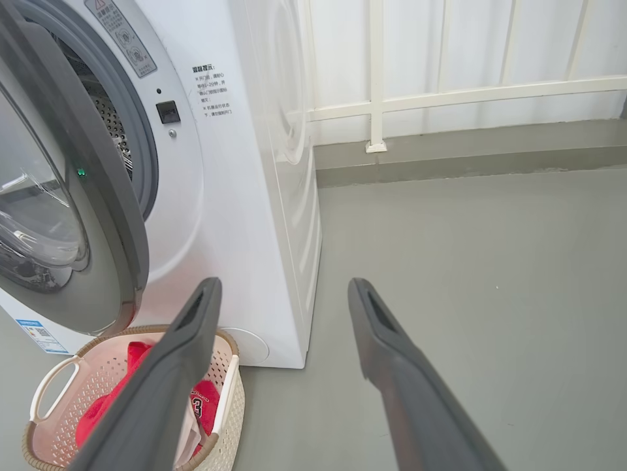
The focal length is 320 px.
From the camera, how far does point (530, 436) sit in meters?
0.46

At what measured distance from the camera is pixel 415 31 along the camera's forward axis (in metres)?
1.13

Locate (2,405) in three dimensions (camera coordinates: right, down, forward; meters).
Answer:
(-0.663, 0.361, 0.566)

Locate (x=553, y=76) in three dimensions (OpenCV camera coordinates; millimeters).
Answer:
(772, -513, 1140)

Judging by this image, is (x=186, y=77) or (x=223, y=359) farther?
(x=223, y=359)

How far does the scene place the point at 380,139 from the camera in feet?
4.19

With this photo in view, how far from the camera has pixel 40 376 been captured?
62.5 cm

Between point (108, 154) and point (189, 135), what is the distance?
0.13m

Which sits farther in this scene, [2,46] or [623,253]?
[623,253]

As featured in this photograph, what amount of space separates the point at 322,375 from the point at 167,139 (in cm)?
46.6

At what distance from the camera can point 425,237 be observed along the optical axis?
0.92 m

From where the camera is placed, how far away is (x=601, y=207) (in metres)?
0.94

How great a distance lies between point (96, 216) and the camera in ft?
0.79

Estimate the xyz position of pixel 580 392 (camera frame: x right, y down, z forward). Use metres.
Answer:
(0.413, 0.242, 0.511)

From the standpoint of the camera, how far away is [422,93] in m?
1.23

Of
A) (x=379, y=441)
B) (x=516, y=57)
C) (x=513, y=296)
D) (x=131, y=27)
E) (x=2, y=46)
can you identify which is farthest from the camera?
(x=516, y=57)

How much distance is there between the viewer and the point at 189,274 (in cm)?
45.5

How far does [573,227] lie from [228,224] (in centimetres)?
90.2

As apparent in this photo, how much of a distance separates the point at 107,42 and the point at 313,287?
0.56 m

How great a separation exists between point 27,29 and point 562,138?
1.44 meters

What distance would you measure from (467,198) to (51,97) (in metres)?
1.09

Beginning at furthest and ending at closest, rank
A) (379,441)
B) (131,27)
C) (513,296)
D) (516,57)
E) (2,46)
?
(516,57), (513,296), (379,441), (131,27), (2,46)

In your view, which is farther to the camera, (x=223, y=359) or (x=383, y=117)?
(x=383, y=117)
